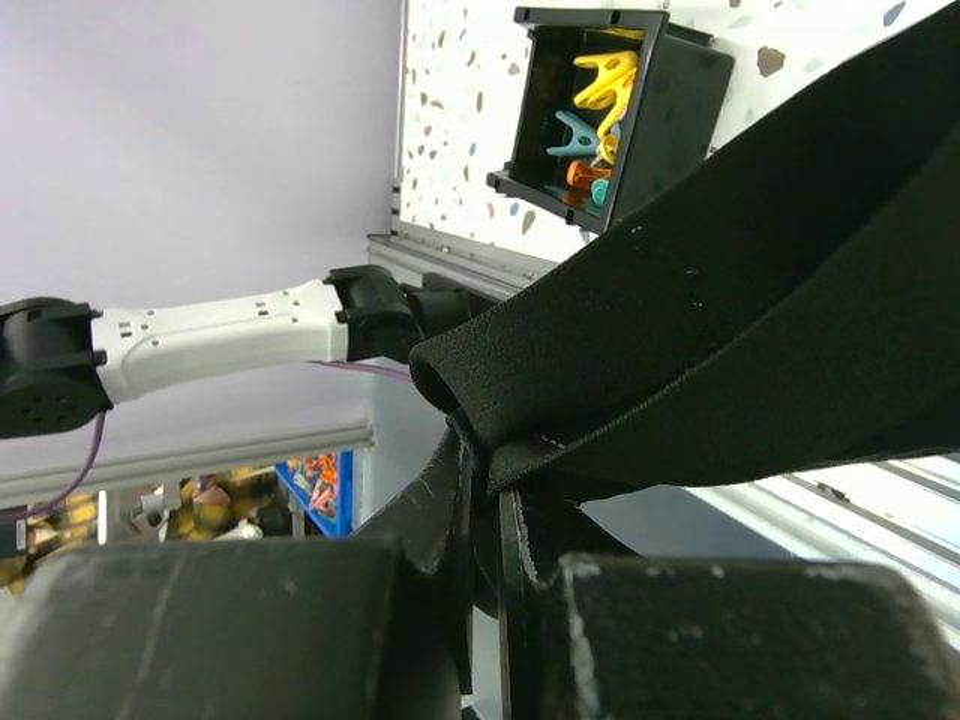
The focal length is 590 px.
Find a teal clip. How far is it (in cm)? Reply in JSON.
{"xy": [585, 143], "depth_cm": 44.6}
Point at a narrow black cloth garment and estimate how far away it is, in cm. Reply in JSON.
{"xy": [594, 383], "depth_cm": 12.5}
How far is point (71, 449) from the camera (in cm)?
71.3
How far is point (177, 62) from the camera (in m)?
0.67
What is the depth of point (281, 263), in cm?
79.7
